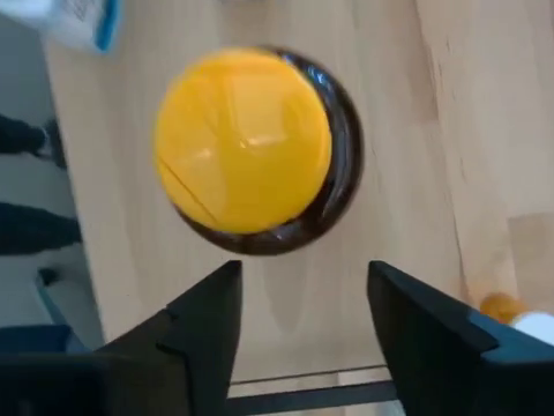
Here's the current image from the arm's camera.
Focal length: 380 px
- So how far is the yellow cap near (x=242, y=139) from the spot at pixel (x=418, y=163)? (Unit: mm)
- Approximately 308 mm
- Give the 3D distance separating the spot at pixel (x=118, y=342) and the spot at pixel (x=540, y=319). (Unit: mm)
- Approximately 341 mm
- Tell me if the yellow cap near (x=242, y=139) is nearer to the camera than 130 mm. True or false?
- True
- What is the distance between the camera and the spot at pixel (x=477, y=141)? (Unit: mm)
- Approximately 354 mm
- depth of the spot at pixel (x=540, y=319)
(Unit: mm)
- Approximately 296 mm
